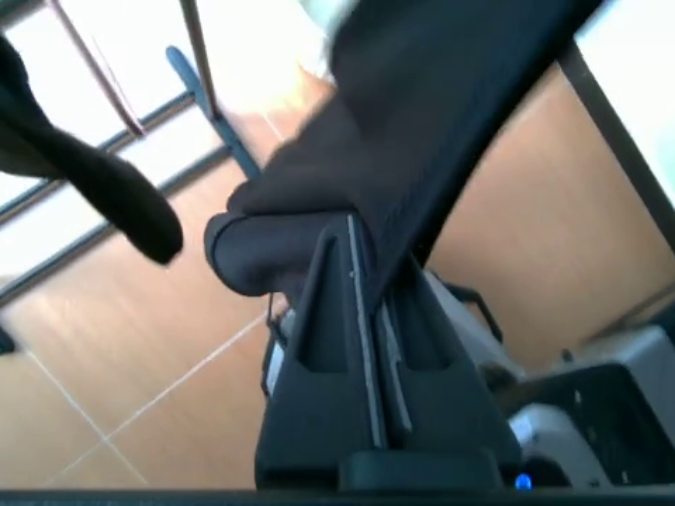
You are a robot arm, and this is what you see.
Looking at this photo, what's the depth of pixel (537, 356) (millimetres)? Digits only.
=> 1413
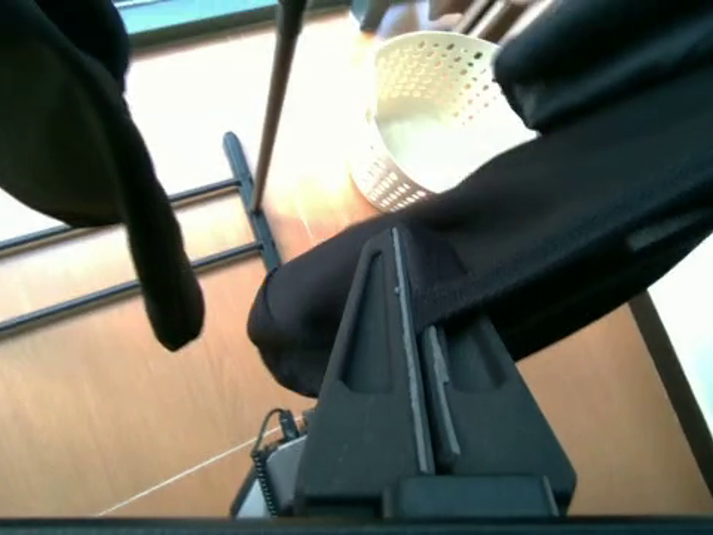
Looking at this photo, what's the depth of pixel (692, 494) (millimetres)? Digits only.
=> 1376
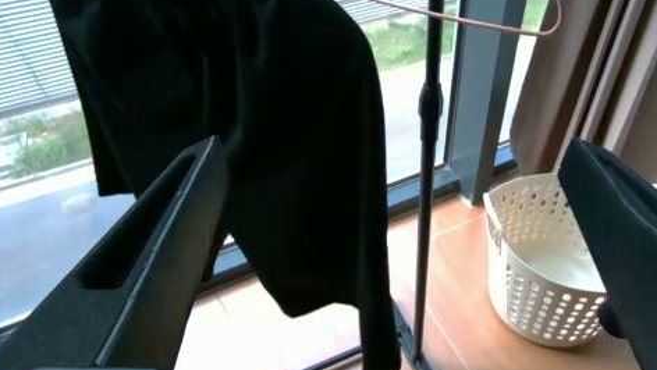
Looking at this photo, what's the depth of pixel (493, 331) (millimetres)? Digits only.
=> 1264
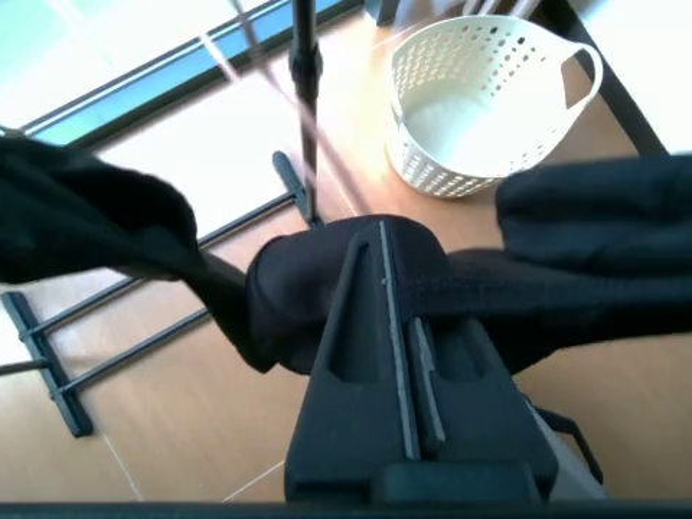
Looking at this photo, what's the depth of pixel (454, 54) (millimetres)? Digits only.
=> 1130
